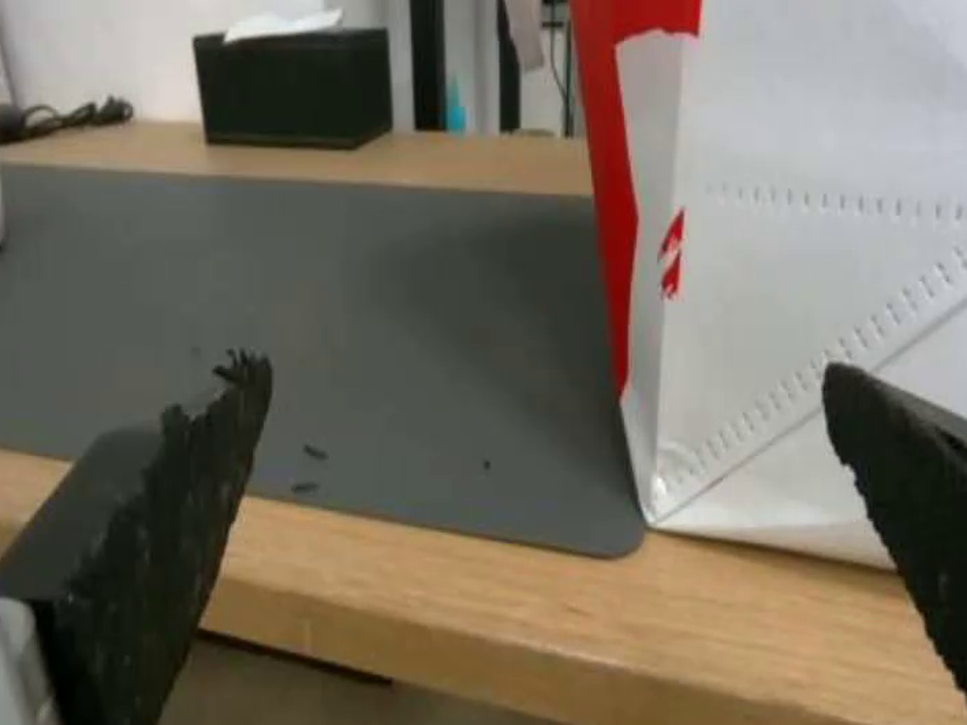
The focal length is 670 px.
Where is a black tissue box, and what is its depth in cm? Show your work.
Position in the image: (290, 90)
Edges: (200, 94), (390, 86)
Span in the image = sqrt((390 - 200)^2 + (94 - 86)^2) = 190 px
Actual span ≈ 22.8 cm
Depth = focal length * actual span / span in the image = 670 * 22.8 / 190 = 80.4 cm
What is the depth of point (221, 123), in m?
0.810
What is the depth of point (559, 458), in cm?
31.0
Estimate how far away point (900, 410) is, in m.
0.105
